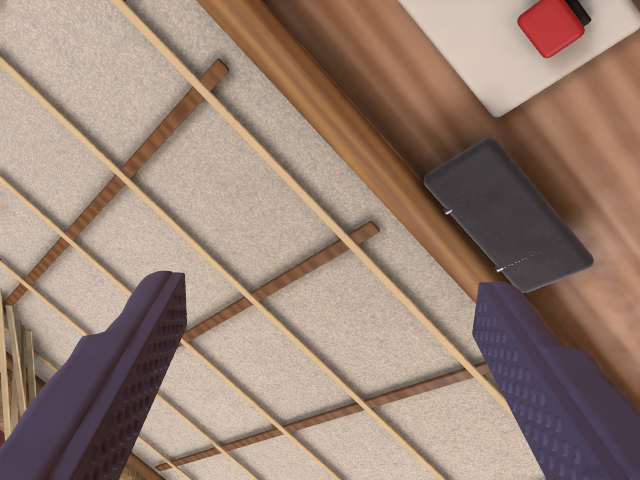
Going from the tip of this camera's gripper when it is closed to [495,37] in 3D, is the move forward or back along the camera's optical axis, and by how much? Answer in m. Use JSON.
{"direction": "forward", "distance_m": 0.189}

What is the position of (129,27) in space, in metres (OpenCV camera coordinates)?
(-0.141, -0.158, 0.440)

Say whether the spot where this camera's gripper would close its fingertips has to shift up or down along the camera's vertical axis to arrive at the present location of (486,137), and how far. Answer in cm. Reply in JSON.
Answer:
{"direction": "up", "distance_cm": 8.4}

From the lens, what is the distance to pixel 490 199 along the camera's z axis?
400 mm

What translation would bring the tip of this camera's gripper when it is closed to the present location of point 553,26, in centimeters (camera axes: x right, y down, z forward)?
(12.4, -13.4, 15.6)

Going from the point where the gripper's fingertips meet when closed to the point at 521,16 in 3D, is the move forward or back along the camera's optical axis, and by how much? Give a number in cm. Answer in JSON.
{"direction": "forward", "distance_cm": 16.1}

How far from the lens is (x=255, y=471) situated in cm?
81.5

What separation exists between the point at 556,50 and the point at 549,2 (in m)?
0.03

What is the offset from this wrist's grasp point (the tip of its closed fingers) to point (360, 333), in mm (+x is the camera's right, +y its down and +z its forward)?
(35, 70, 389)

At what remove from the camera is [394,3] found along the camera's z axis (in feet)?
1.23

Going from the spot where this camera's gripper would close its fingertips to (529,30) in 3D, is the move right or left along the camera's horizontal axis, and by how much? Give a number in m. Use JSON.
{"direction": "right", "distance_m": 0.113}

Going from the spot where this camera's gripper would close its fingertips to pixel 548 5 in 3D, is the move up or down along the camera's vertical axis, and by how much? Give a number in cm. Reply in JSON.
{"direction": "up", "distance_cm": 14.4}

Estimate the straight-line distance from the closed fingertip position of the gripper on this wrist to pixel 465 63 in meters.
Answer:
0.26

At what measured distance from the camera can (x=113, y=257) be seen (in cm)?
62.8

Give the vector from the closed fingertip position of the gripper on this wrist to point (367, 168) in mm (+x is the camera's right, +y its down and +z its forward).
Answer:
(30, -68, 245)

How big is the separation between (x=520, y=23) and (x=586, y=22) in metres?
0.04

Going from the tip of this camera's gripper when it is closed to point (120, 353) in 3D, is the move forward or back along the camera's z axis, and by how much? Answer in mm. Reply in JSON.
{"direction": "back", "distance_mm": 47}

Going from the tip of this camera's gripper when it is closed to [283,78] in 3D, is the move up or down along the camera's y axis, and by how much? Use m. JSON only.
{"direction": "up", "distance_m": 0.125}

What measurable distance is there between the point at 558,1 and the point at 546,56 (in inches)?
1.19

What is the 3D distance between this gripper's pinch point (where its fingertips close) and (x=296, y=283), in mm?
380
